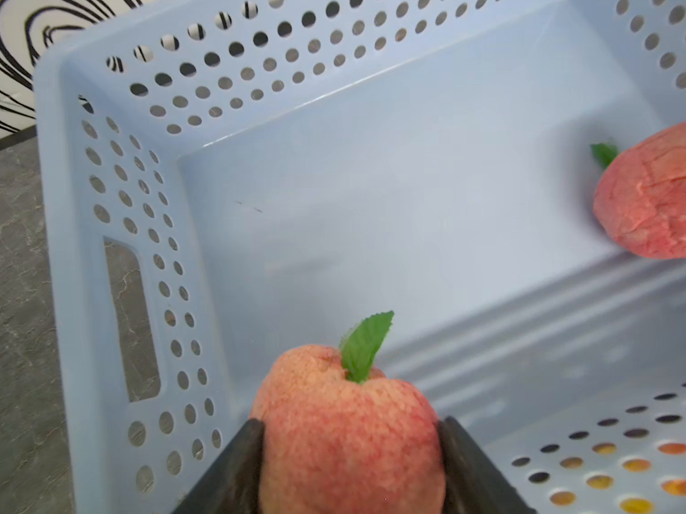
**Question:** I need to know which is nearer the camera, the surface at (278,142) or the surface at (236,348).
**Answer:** The surface at (236,348) is in front.

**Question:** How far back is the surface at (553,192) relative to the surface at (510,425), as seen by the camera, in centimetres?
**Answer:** I'd say 2.8 cm.

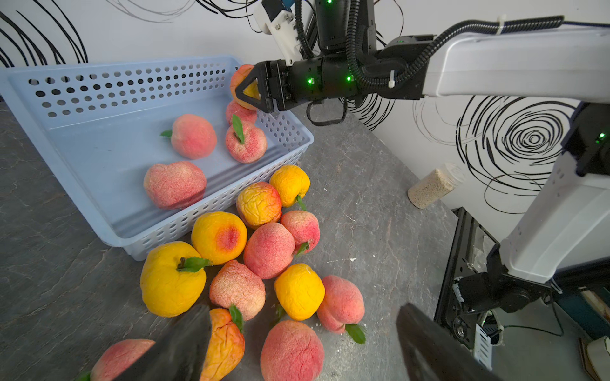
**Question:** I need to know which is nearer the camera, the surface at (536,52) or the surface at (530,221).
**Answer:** The surface at (536,52) is in front.

